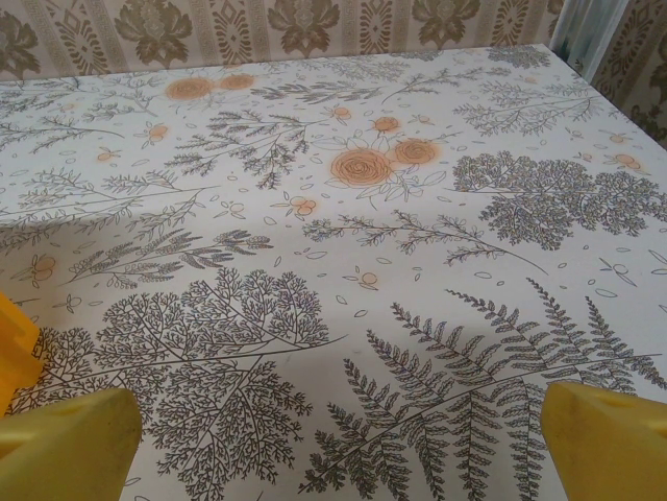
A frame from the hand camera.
What depth does the camera see the spot at (x=651, y=217) at? Use cm. Roughly is fine. Answer in JSON.
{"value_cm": 24}
Between the spot at (x=129, y=129) and the spot at (x=165, y=272), what's closest to the camera? Answer in JSON.
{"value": "spot at (x=165, y=272)"}
Which is nearer to us in this shot, the spot at (x=637, y=26) or the spot at (x=357, y=305)? Answer in JSON.
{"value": "spot at (x=357, y=305)"}
